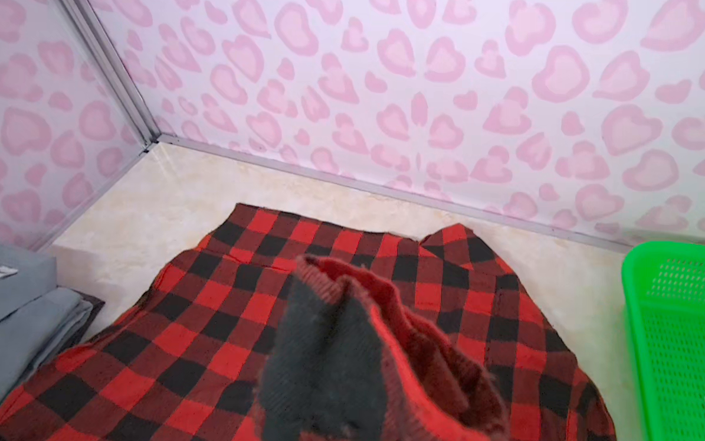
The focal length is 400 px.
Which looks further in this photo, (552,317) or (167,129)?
(167,129)

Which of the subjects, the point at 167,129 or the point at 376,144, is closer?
the point at 376,144

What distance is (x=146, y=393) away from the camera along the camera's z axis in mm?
537

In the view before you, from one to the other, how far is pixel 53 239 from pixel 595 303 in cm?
88.1

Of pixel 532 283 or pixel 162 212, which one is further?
pixel 162 212

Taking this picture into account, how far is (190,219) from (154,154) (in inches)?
8.00

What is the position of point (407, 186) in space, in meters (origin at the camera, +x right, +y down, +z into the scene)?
(0.110, -0.059, 0.742)

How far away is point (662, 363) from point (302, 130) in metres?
0.674

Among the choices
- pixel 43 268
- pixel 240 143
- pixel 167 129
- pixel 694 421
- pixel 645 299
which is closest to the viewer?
pixel 694 421

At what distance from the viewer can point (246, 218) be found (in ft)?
2.390

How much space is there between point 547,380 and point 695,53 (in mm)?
397

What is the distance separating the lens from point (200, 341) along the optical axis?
1.937ft

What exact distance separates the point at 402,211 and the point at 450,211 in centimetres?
8.7

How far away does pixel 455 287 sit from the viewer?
22.09 inches

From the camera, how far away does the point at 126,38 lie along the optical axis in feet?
2.615

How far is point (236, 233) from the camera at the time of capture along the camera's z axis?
2.330ft

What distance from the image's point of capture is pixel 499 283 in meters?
0.539

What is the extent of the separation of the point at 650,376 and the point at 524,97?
0.366 meters

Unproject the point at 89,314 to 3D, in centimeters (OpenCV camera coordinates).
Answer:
(-35.5, 12.4, 61.9)

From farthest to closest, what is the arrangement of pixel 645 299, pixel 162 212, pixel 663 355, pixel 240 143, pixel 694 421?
pixel 240 143
pixel 162 212
pixel 645 299
pixel 663 355
pixel 694 421

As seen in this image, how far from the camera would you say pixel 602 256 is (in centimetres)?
58.4

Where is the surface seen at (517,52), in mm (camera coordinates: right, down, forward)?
(219, -207, 499)

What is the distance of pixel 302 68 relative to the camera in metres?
0.671
